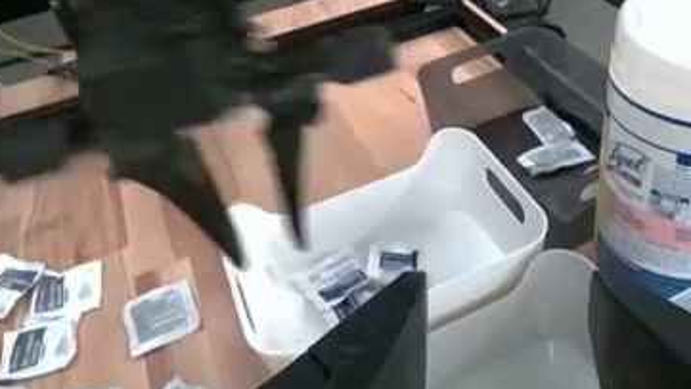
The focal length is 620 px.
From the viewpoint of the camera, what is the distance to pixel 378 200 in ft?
1.56

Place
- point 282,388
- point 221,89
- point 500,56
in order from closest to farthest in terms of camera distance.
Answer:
point 282,388 < point 221,89 < point 500,56

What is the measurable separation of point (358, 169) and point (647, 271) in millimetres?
296

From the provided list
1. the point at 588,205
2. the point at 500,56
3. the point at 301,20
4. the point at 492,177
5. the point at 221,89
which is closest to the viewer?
the point at 221,89

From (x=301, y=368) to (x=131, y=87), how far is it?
0.19 meters

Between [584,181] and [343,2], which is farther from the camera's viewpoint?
[343,2]

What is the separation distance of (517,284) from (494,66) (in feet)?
0.87

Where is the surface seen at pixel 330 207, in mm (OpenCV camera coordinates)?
(-9, 10, 468)

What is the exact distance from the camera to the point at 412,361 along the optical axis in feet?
0.28

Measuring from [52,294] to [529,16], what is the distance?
2053 mm

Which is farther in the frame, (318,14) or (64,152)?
(318,14)

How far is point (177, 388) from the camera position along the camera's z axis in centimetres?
43.7

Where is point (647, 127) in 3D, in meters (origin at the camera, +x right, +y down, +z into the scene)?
(0.150, -0.033, 0.287)

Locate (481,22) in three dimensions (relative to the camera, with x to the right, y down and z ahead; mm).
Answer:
(161, -203, 710)

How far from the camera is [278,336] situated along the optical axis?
0.44 meters

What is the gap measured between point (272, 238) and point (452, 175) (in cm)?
14.2

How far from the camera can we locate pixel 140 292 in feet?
1.69

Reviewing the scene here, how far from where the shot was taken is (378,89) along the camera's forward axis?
67.0 cm

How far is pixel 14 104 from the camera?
77.2 centimetres

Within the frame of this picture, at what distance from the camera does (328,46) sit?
28.2 centimetres

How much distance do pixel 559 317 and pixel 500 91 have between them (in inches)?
10.60

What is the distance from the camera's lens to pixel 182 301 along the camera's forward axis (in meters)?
0.49

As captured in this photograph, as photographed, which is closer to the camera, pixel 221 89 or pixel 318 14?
pixel 221 89
